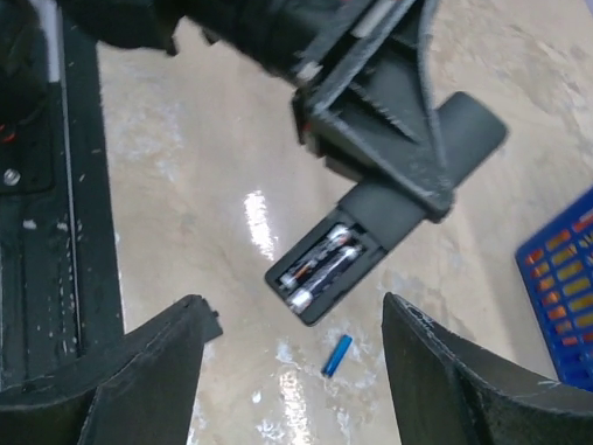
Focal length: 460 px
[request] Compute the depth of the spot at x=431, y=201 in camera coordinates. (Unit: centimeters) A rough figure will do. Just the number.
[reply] 23
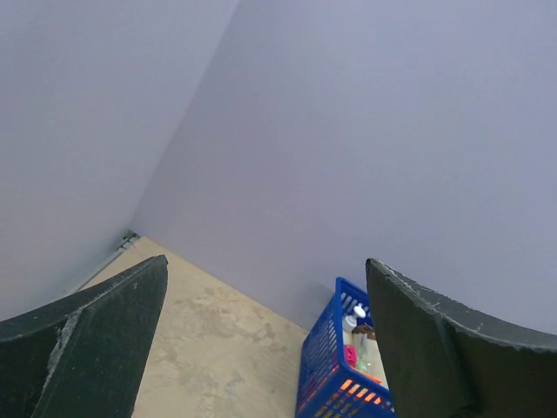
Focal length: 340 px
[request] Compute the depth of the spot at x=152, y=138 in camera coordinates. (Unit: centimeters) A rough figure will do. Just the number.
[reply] 67
